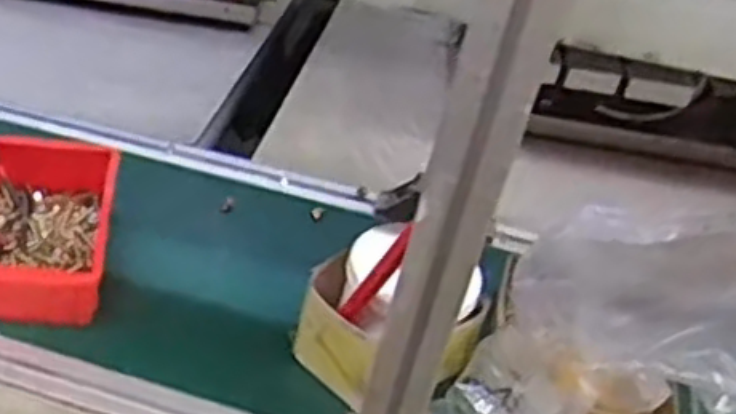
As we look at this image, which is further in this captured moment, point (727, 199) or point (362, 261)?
point (727, 199)

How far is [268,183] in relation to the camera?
972 millimetres

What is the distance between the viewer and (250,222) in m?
0.902

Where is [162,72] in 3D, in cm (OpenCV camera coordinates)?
(-25.1, -16.5, 116.3)

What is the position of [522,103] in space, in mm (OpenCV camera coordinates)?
(73, -50, 499)

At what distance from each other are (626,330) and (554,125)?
37.6 cm

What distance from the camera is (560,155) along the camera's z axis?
3.672 feet

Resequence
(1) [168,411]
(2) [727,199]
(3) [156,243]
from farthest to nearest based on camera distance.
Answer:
(2) [727,199] → (3) [156,243] → (1) [168,411]

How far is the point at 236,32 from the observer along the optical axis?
1268 mm

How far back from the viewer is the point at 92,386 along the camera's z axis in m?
0.713

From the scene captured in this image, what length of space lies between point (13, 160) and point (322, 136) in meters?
0.379

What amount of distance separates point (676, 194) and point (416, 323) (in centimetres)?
60.4

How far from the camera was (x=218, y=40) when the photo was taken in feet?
4.065

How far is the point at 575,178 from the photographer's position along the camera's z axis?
111.4 cm

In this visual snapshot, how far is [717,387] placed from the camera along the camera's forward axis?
0.770 meters

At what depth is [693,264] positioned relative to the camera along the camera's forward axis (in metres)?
0.773

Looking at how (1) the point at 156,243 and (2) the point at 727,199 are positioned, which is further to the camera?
(2) the point at 727,199

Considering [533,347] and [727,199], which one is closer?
[533,347]

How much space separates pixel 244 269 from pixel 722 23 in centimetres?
45.4

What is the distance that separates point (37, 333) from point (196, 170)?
27.9 centimetres

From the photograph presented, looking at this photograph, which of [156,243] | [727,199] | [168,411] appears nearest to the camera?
[168,411]

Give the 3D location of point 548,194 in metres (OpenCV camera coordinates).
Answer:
(0.190, -0.012, 1.114)

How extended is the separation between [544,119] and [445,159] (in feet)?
2.041
